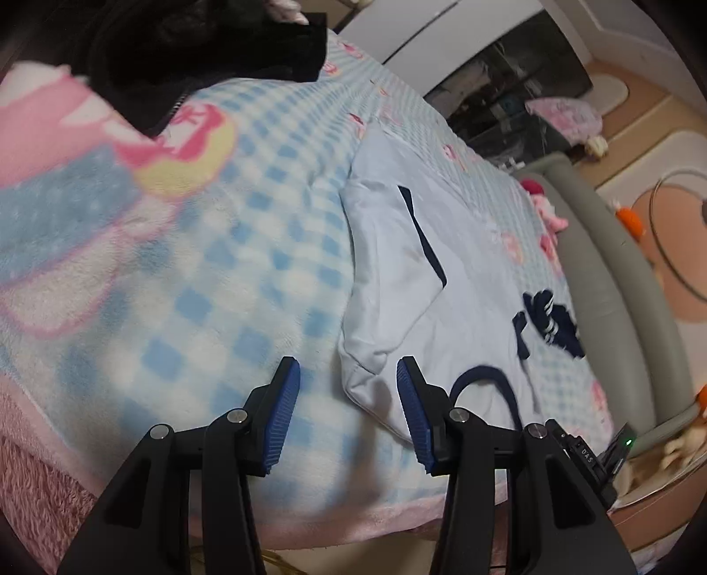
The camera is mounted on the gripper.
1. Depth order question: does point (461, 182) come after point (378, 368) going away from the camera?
Yes
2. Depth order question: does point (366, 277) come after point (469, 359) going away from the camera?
No
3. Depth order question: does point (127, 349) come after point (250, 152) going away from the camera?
No
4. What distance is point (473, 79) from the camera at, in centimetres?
It's 137.3 cm away.
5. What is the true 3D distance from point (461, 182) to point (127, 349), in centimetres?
~76.4 cm
